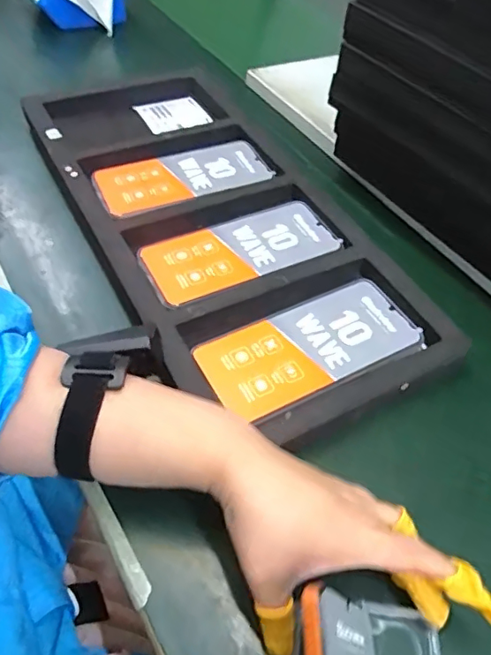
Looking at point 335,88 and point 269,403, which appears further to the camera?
point 335,88

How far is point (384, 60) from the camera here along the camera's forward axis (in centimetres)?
44.2

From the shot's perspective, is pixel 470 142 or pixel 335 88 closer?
pixel 470 142

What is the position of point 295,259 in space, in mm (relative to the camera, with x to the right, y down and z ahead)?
(44, -59, 462)

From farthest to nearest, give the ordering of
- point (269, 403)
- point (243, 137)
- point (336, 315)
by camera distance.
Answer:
point (243, 137) → point (336, 315) → point (269, 403)

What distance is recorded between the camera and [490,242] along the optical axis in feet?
1.45

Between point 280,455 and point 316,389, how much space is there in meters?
0.08

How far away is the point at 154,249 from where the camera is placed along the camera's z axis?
0.46 meters

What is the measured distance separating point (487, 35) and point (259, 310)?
252mm

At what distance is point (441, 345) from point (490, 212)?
0.12 meters

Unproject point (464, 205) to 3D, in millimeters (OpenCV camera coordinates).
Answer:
(184, -102, 441)

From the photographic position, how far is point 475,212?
434mm

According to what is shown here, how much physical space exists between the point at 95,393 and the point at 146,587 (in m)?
0.12

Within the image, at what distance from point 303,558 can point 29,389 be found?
0.17 metres

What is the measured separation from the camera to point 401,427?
38.6 cm

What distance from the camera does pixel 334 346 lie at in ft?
1.32

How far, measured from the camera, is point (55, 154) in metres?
0.53

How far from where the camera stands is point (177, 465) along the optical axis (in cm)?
29.3

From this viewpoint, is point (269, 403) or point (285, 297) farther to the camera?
point (285, 297)

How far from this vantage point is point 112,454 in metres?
0.29

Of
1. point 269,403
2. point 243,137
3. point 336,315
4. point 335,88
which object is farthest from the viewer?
point 243,137

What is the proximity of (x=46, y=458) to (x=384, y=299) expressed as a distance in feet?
0.93

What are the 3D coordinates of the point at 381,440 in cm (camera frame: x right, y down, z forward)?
(9.9, 8.2, 38.0)
